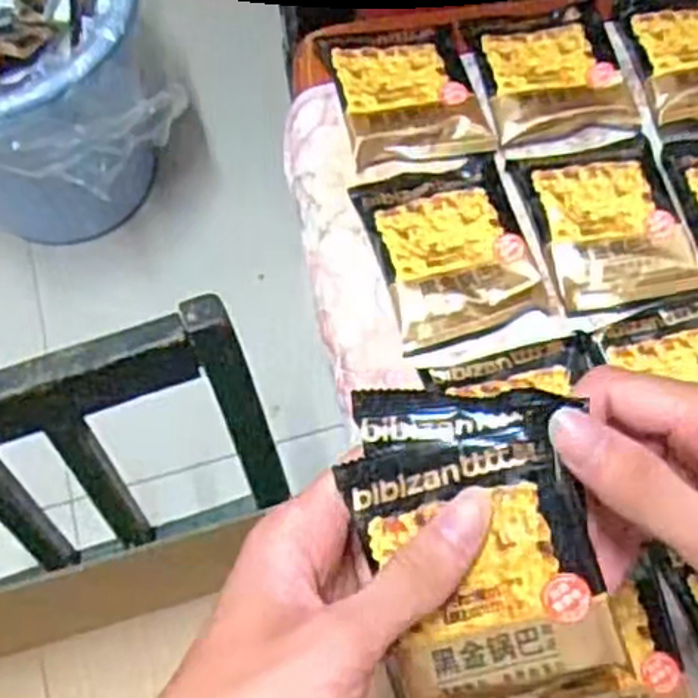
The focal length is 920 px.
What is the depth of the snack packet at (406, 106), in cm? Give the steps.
Opposite edges: (320, 39), (495, 148)
Actual span ≈ 10.9 cm
Apparent span = √((495 - 320)² + (148 - 39)²) = 206 px
Depth = focal length × actual span / apparent span = 920 × 10.9 / 206 = 48.7 cm
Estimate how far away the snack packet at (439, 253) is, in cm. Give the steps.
Opposite edges: (411, 161), (472, 339)
Actual span ≈ 9.2 cm
Apparent span = √((472 - 411)² + (339 - 161)²) = 188 px
Depth = focal length × actual span / apparent span = 920 × 9.2 / 188 = 45.0 cm
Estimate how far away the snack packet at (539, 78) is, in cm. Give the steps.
Opposite edges: (527, 13), (577, 151)
Actual span ≈ 8.0 cm
Apparent span = √((577 - 527)² + (151 - 13)²) = 147 px
Depth = focal length × actual span / apparent span = 920 × 8.0 / 147 = 50.1 cm
